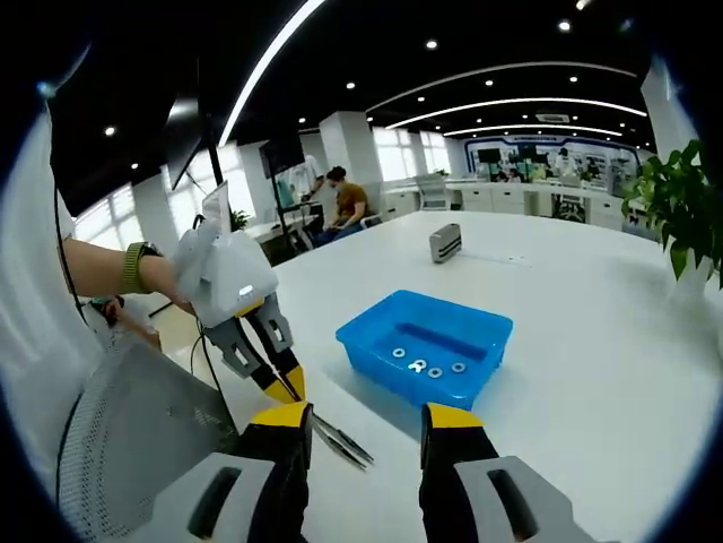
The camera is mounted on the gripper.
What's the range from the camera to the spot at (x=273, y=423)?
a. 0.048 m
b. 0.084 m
b
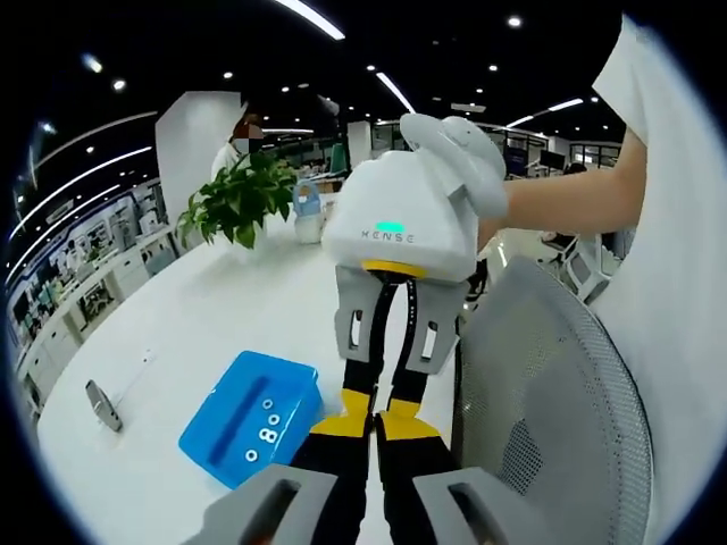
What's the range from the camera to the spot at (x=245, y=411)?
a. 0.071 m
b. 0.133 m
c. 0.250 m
c
